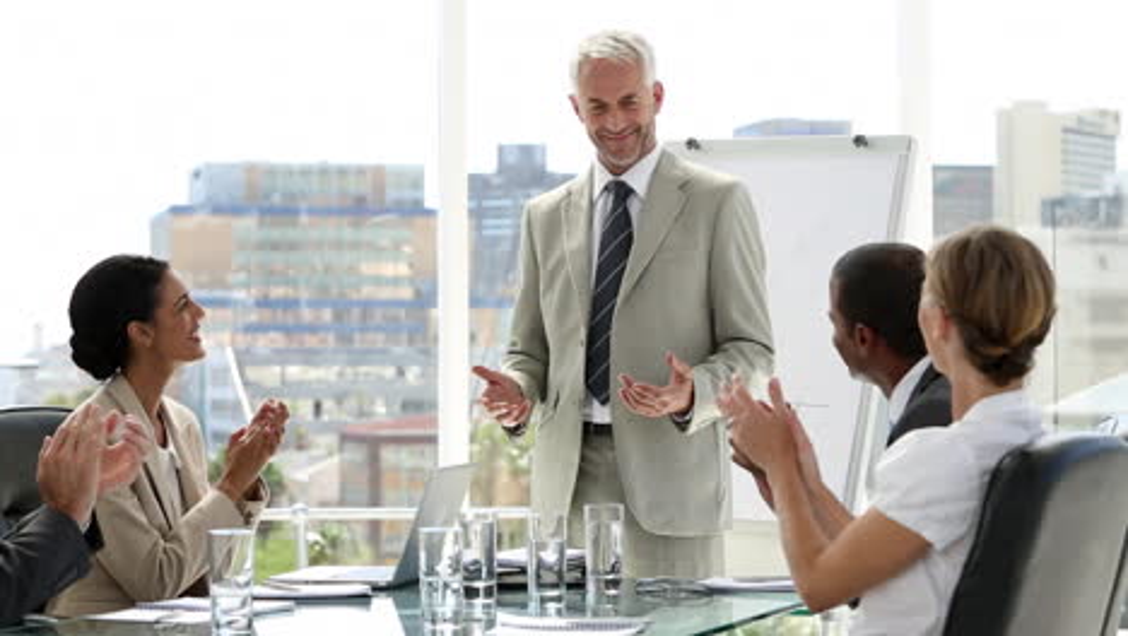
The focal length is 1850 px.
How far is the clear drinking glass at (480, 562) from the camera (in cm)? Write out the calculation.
Edges: (480, 512), (480, 611)
True size ≈ 15.6 cm
Size in pixels = 611 - 512 = 99 px
Depth = focal length · true size / size in pixels = 1850 · 15.6 / 99 = 291.5 cm
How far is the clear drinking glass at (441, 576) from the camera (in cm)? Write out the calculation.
Edges: (439, 526), (440, 625)
True size ≈ 14.6 cm
Size in pixels = √((440 - 439)² + (625 - 526)²) = 99 px
Depth = focal length · true size / size in pixels = 1850 · 14.6 / 99 = 272.8 cm
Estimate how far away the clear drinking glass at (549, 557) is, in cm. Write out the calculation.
Edges: (549, 513), (546, 612)
True size ≈ 16.7 cm
Size in pixels = √((549 - 546)² + (612 - 513)²) = 99 px
Depth = focal length · true size / size in pixels = 1850 · 16.7 / 99 = 312.1 cm
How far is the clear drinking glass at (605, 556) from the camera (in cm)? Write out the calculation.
Edges: (603, 502), (603, 610)
True size ≈ 18.1 cm
Size in pixels = 610 - 502 = 108 px
Depth = focal length · true size / size in pixels = 1850 · 18.1 / 108 = 310.0 cm
